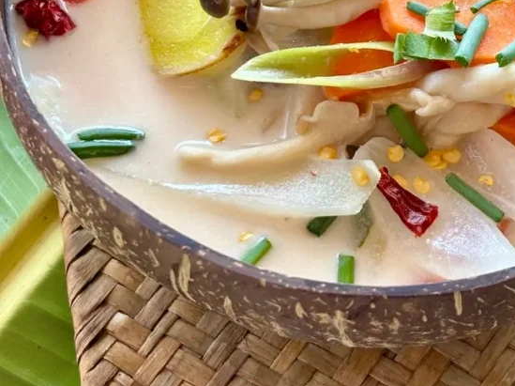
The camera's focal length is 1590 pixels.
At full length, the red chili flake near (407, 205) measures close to 0.5 inches.
